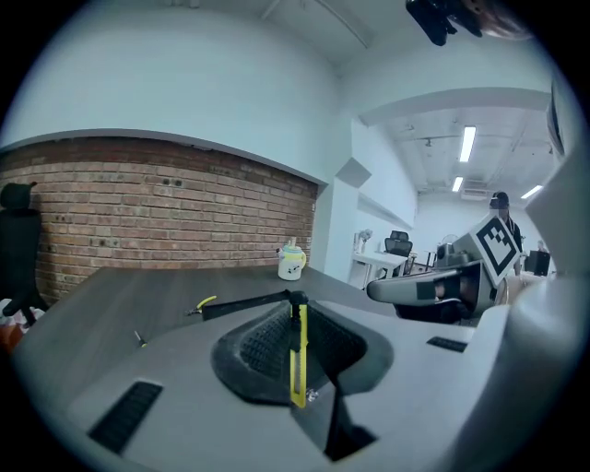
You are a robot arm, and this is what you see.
What's the length of the vector from the box seen at (242,305) to the point at (241,238)?
=> around 62.8 cm
distance from camera to the point at (310,312)?
=> around 10.2 cm
Are the camera and the point at (179,261) separated by more than 100 cm? (Y/N)
=> N
Which is closer: the box seen at (242,305), the point at (274,179)?
=> the box seen at (242,305)
Give me the range from the camera to the point at (241,238).
=> around 87.2 cm
